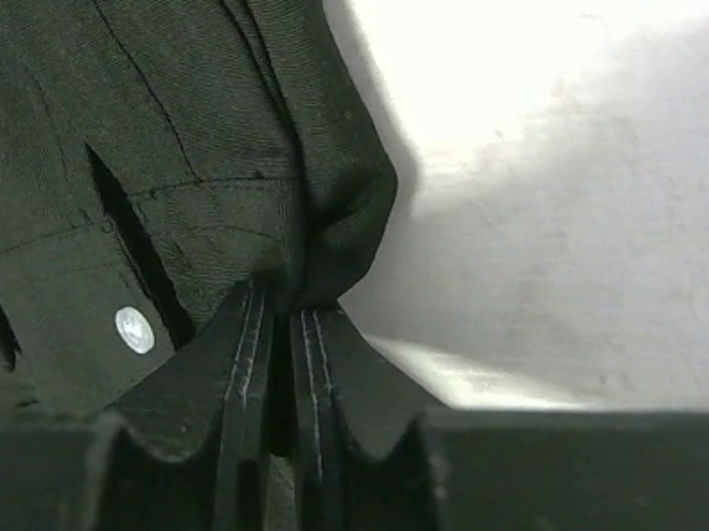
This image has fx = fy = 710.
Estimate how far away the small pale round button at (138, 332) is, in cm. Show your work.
Actual size: about 1.1 cm
Opposite edges: (118, 312), (152, 346)
Size in pixels = sqrt((152 - 118)^2 + (346 - 312)^2) = 48 px
Depth = focal length * actual size / size in pixels = 710 * 1.1 / 48 = 16.3 cm
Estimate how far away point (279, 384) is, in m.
0.12
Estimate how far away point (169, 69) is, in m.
0.12
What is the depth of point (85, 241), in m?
0.16
